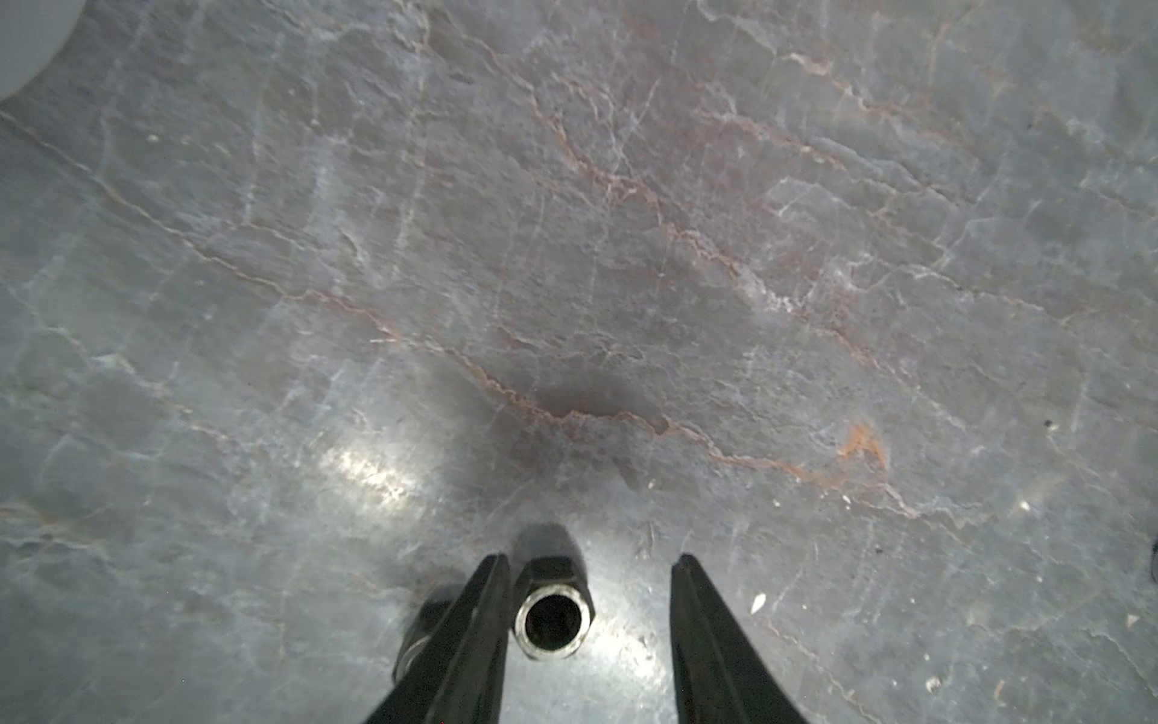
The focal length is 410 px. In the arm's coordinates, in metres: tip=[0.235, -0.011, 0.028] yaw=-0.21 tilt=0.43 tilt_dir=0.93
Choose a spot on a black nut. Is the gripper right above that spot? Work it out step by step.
Black nut: at (552, 596)
Going straight down, the gripper lands at: (567, 531)
Offset right in the picture ≈ -0.005 m
Offset up in the picture ≈ -0.014 m
Picture right, in the arm's axes = (cos(yaw), sin(yaw)) = (cos(-0.21), sin(-0.21)) = (0.978, -0.208)
Picture up, in the arm's axes = (-sin(yaw), cos(yaw)) = (0.208, 0.978)
Move = offset right × picture right + offset up × picture up = -0.005 × (0.978, -0.208) + (-0.014) × (0.208, 0.978) = (-0.008, -0.013) m
Target = tip + move = (0.235, -0.011) + (-0.008, -0.013) = (0.227, -0.024) m
Distance to move = √((-0.008)² + (-0.013)²) = 0.015 m
Lined up (within 0.02 m)? 0.015 < 0.02, so yes
